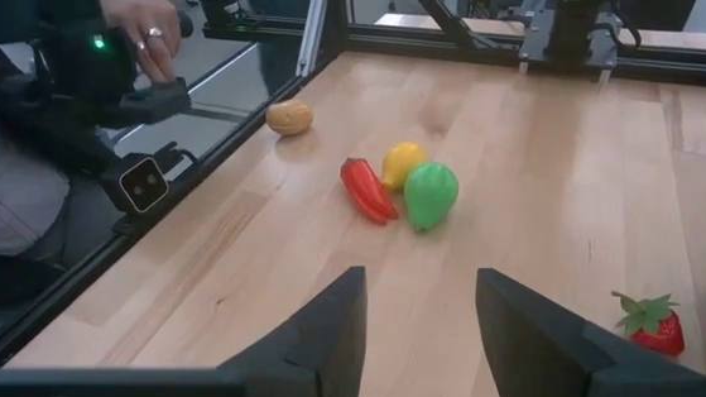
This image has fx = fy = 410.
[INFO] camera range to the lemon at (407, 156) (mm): 398
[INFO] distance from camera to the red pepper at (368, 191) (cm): 39.2
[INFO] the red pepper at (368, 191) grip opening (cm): 3.2
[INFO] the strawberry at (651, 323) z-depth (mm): 268
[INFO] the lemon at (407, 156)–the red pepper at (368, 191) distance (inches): 2.0
